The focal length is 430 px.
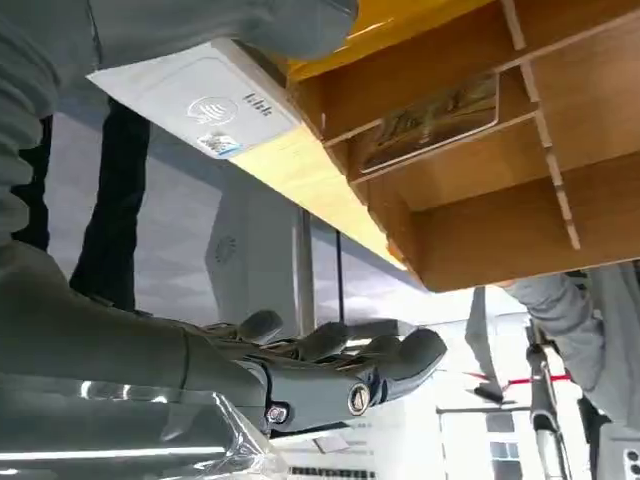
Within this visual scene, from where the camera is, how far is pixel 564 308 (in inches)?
31.08

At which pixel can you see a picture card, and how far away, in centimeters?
[430,120], 18.4 centimeters

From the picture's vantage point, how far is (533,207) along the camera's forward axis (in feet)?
0.92

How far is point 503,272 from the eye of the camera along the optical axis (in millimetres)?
274

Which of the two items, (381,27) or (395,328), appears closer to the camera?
(381,27)

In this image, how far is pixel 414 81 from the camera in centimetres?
20.9

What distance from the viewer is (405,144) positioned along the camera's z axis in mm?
182

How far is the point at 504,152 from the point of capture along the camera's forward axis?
0.27m

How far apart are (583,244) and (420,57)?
0.15 m

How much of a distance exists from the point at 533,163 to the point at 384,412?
6.14 m

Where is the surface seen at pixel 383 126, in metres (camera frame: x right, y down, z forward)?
(0.031, -0.055, 0.210)

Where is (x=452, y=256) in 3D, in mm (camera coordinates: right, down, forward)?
(91, 11, 298)

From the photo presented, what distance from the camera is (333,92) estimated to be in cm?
23.7

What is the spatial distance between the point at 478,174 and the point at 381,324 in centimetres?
598.9

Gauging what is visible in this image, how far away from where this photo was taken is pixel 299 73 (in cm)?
21.4

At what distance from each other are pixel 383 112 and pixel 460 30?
51mm

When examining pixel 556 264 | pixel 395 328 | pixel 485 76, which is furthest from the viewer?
pixel 395 328

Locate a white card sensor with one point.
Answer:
(196, 101)

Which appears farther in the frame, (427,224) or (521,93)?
(427,224)
